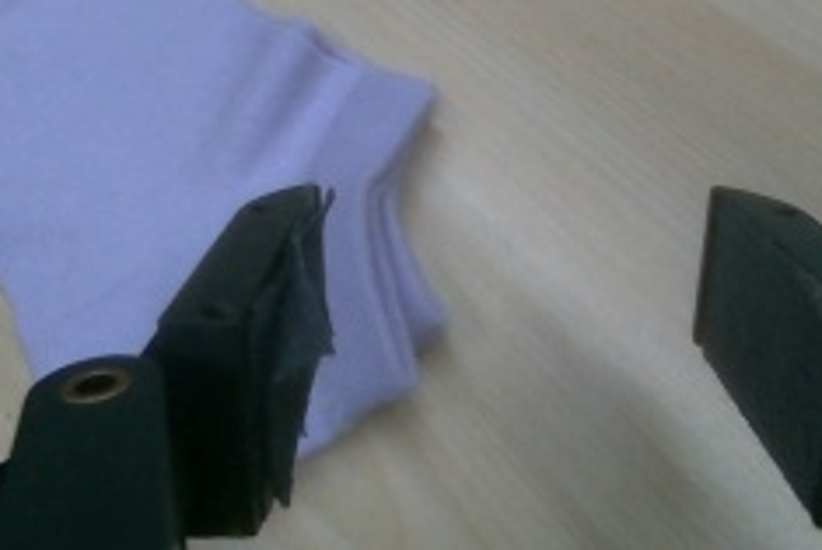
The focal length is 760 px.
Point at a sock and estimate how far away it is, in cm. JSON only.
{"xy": [96, 99], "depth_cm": 18.2}
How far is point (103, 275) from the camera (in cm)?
15.8
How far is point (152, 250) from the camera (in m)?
0.159
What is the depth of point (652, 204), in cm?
15.3
